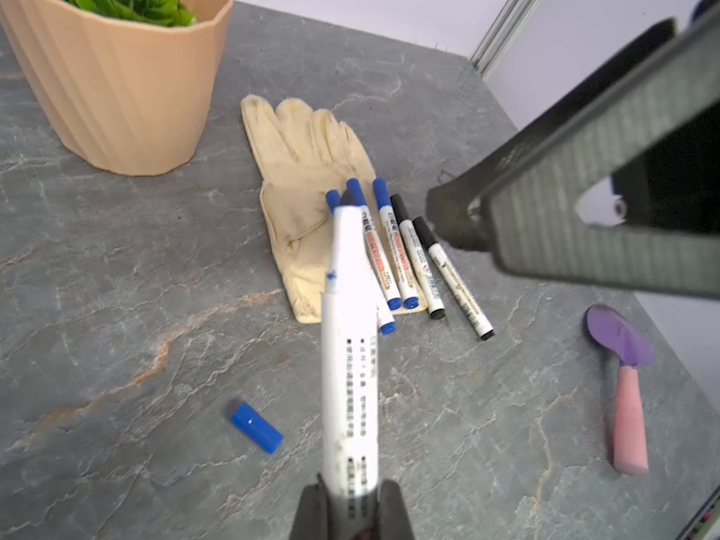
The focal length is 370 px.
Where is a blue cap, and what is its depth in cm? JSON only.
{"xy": [245, 420], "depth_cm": 23.2}
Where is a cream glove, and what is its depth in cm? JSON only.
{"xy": [308, 151], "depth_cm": 37.7}
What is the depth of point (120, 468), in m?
0.206
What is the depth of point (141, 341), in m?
0.242
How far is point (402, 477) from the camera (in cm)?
26.5
